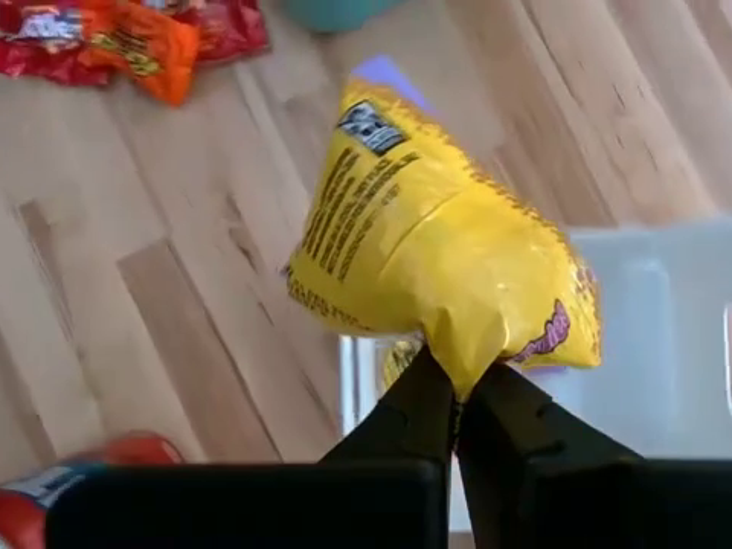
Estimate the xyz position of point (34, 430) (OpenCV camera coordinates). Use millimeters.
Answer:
(-213, 101, 335)

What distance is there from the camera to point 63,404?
1.095ft

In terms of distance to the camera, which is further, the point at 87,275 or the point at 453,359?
the point at 87,275

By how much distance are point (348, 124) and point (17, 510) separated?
0.708ft

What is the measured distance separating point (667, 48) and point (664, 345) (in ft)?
0.61

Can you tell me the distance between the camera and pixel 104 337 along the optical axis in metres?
0.33

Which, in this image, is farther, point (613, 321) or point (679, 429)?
point (613, 321)

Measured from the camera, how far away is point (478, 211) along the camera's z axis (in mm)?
92

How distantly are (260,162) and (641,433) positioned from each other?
284 mm

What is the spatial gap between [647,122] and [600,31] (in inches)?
2.58

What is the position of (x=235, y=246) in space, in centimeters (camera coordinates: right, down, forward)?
(-8.2, -1.8, 32.4)

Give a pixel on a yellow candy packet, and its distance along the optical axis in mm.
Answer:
(430, 243), 88 mm

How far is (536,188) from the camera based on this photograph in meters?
0.30

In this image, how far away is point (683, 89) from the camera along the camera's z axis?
290mm

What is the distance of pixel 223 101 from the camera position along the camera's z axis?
0.33 meters

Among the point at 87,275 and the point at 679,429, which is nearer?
the point at 679,429

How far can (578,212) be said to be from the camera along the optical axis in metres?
0.30

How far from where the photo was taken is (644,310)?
0.28m
